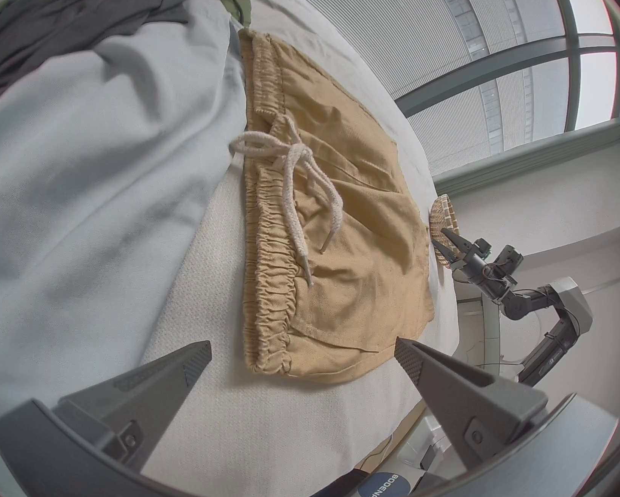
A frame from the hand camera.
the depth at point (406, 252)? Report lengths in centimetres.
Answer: 30.8 centimetres
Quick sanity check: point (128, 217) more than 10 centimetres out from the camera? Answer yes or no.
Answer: no
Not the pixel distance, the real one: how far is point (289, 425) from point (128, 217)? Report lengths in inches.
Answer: 6.5 inches
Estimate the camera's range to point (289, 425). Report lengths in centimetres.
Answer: 11.6 centimetres
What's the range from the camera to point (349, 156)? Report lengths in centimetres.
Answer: 20.6 centimetres
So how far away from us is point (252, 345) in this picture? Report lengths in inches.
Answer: 4.1 inches
